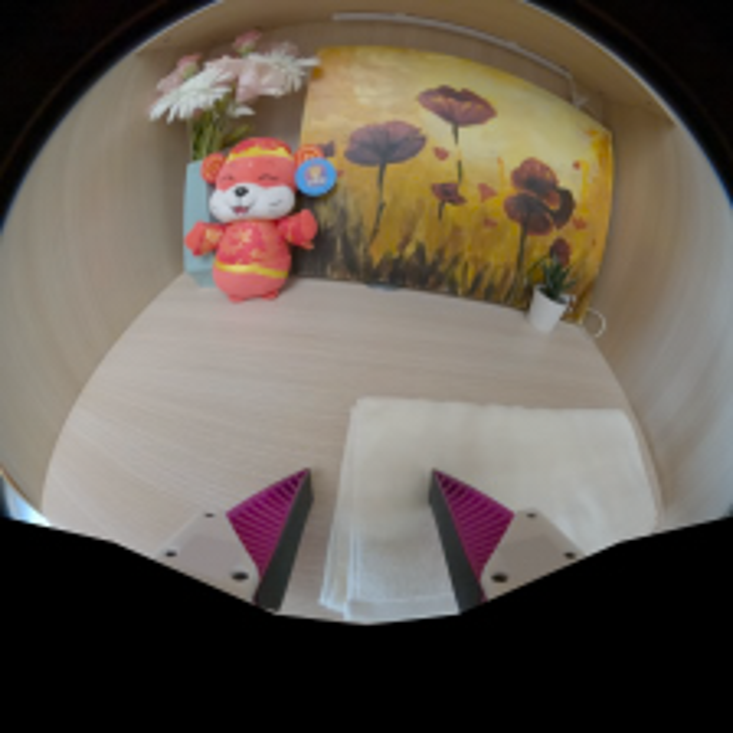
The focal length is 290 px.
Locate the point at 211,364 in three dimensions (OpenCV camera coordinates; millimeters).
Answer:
(-161, -1, 266)

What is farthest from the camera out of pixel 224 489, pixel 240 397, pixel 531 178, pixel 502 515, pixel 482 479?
pixel 531 178

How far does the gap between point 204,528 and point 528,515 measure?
13.1 centimetres

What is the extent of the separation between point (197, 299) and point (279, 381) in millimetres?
218

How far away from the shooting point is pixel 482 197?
312 mm

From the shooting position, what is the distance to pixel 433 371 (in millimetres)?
285

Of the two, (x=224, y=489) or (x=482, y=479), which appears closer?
(x=224, y=489)

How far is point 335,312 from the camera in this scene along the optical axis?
13.62 inches

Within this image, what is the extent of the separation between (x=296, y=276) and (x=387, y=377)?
22.7 cm

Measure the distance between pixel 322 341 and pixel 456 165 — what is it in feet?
0.942

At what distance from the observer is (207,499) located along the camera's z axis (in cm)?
16.9

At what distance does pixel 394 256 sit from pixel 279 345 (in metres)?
0.196

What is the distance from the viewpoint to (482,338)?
0.334m

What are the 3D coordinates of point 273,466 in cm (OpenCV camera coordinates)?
(-7.0, 7.6, 19.8)

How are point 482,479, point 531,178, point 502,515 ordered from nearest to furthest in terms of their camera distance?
point 502,515, point 482,479, point 531,178

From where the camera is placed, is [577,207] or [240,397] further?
[577,207]

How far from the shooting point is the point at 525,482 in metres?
0.194

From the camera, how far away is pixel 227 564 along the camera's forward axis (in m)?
0.065

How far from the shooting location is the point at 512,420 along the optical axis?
0.795 ft

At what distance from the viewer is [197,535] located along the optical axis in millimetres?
78

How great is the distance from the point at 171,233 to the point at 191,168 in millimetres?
150

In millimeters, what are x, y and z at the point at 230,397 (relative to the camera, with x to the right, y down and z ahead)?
(-124, 29, 239)

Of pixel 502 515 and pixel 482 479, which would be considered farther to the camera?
pixel 482 479
